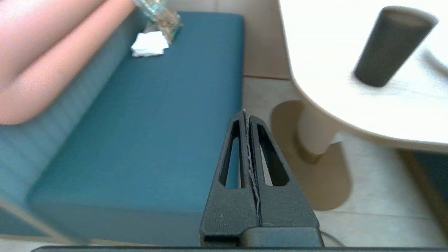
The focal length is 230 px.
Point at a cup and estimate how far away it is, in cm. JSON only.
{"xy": [392, 46], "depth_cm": 35.9}
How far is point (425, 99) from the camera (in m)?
0.403
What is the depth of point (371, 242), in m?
0.939
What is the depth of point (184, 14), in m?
1.299
